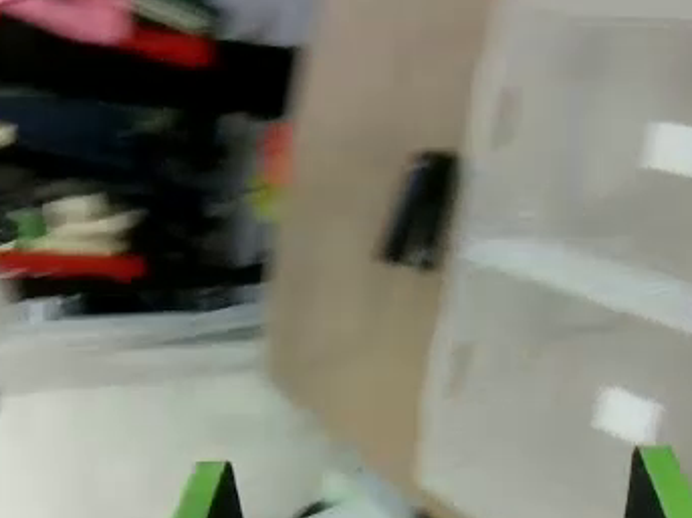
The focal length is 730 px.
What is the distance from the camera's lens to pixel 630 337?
1.746 ft

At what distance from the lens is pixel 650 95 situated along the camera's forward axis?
513mm

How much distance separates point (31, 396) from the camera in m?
1.675

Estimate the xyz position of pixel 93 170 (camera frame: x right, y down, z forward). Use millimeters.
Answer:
(-647, -224, 1794)

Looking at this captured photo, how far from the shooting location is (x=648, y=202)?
51.6cm

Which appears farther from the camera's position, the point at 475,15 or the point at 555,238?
the point at 475,15

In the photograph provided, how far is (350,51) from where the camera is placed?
2.773 ft

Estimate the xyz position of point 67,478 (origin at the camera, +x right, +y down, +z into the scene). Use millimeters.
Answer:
(-738, 568, 1772)

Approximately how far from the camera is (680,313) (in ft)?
1.398

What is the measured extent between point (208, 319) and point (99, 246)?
690 mm

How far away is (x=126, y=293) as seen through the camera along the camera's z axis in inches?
97.58

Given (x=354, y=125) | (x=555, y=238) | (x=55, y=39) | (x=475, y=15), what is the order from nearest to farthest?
(x=555, y=238) < (x=475, y=15) < (x=354, y=125) < (x=55, y=39)

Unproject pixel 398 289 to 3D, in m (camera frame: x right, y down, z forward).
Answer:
(0.055, 0.032, 0.771)

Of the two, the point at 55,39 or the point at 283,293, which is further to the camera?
the point at 55,39

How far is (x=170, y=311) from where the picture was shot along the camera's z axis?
248.1 cm

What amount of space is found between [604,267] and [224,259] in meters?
2.410

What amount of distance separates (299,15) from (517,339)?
2368 mm

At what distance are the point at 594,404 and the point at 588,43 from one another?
296mm

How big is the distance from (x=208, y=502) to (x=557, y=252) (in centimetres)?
47.1

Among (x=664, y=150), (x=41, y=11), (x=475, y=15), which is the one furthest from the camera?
(x=41, y=11)

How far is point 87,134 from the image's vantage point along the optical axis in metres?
1.745

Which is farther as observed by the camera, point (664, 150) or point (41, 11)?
point (41, 11)

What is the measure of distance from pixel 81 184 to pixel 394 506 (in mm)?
1210
